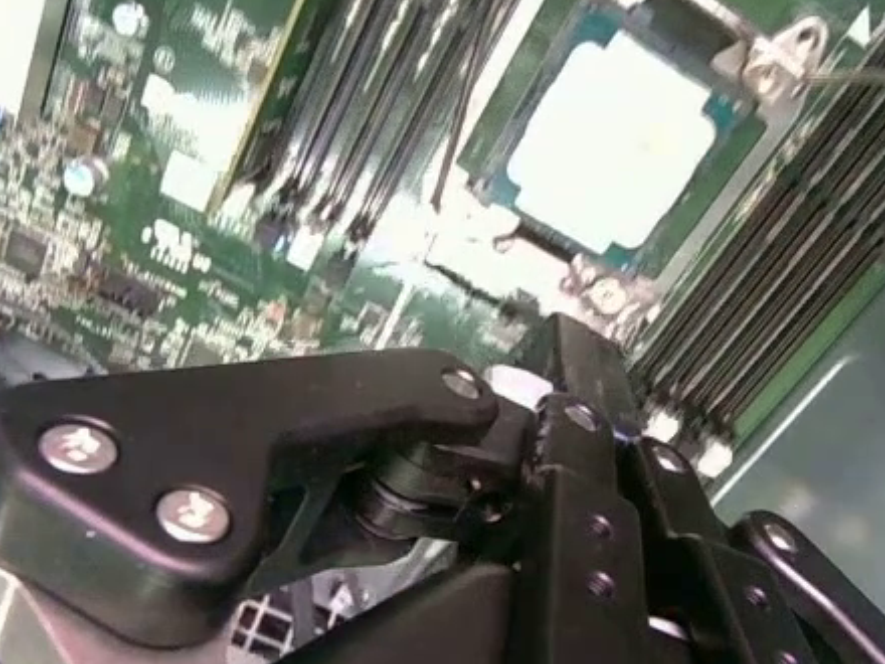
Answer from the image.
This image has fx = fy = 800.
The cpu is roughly two inches across.
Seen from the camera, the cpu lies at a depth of eight inches.
